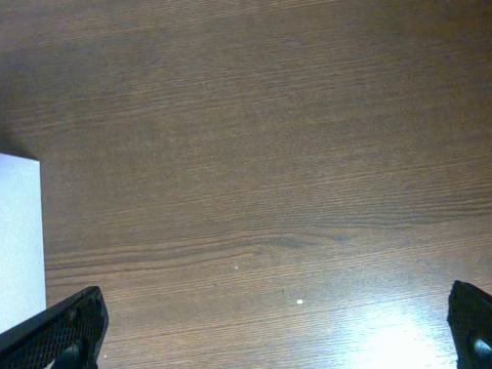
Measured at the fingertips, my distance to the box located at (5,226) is 323mm.
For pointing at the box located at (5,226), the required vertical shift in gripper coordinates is down.
